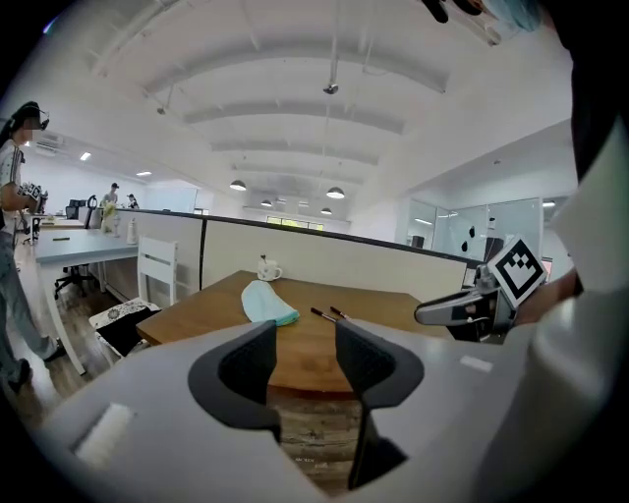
I need to know which of pixel x=409, y=228 and pixel x=311, y=131 is farther from the camera.

pixel x=409, y=228

Which is closer: pixel x=336, y=158, pixel x=247, y=228?

pixel x=247, y=228

Which lies at a shorter distance from the camera: pixel x=376, y=193 or pixel x=332, y=291?

pixel x=332, y=291

